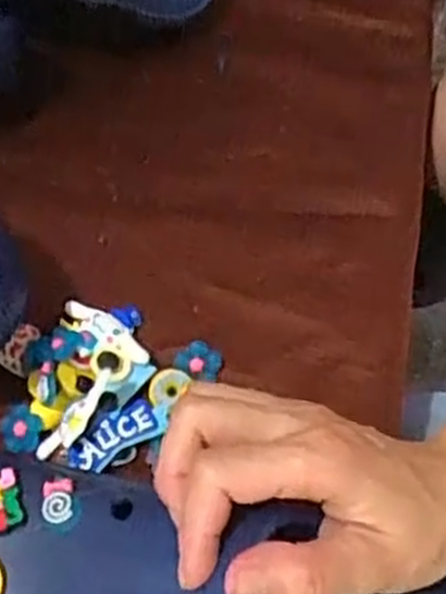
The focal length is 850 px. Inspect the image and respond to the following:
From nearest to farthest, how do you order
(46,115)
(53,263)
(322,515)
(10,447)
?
(322,515), (10,447), (53,263), (46,115)

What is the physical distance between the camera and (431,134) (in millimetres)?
571

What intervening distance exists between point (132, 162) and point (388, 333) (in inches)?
7.56

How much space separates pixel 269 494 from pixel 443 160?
34.4 cm

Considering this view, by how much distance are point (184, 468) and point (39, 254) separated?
0.701ft

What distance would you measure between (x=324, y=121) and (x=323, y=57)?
2.07 inches

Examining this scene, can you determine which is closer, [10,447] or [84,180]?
[10,447]

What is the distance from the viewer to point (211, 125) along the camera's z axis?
0.550 m

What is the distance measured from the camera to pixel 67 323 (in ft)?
1.531

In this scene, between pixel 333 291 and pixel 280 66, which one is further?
pixel 280 66

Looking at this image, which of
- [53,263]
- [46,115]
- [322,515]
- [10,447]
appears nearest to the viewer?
[322,515]

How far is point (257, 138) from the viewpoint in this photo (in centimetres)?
54.1

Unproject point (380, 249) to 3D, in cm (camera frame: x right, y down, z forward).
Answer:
(8.8, -2.7, 49.9)

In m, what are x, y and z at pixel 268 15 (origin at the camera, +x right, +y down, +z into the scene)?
(0.030, -0.195, 0.597)

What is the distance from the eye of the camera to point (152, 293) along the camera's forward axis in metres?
0.489

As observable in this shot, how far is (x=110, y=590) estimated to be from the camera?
339mm

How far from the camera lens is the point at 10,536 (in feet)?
1.156

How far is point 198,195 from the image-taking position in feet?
1.716

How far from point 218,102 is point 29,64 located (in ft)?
0.409

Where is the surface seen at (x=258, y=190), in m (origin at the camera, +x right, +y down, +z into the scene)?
(0.020, -0.064, 0.521)

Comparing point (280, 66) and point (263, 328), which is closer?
point (263, 328)

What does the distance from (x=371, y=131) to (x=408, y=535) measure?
0.311 m

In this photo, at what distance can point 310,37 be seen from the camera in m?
0.580
